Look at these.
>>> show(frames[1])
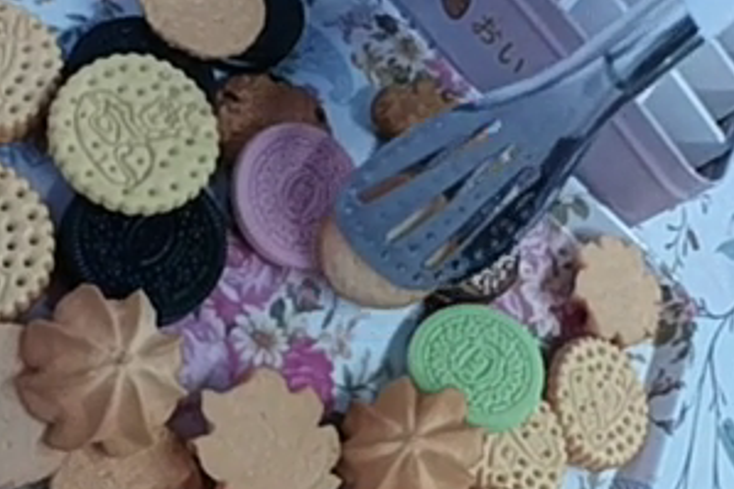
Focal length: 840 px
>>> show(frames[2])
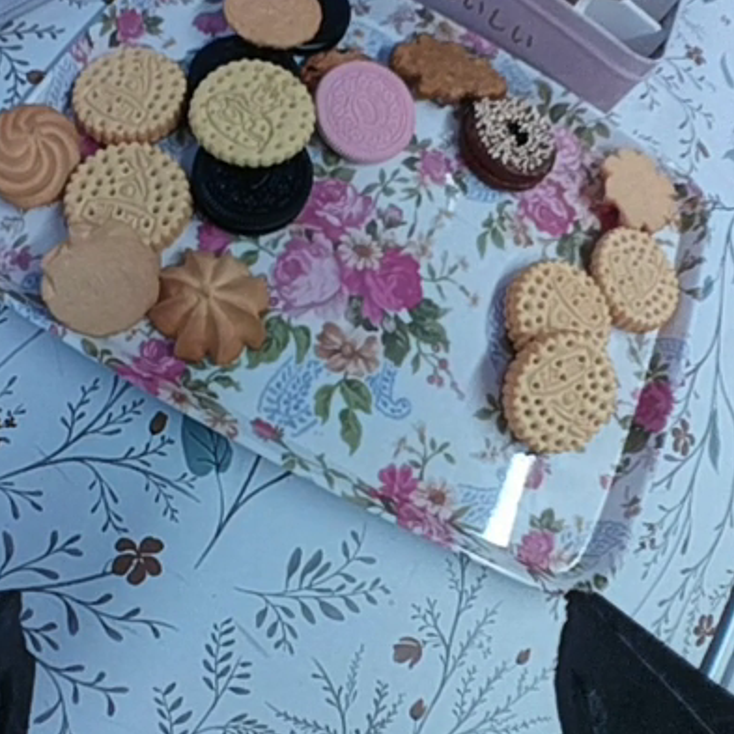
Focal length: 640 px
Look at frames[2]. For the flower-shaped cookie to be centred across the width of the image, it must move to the right.
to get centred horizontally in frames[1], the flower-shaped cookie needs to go right.
